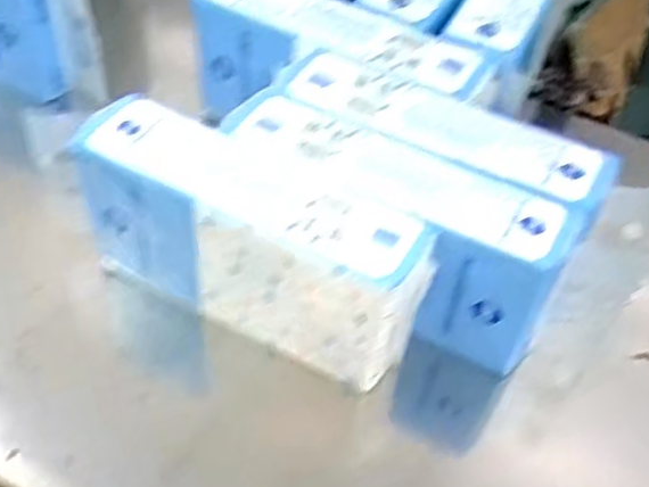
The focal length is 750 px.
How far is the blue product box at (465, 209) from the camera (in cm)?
72.6
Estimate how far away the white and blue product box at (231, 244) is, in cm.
71.4
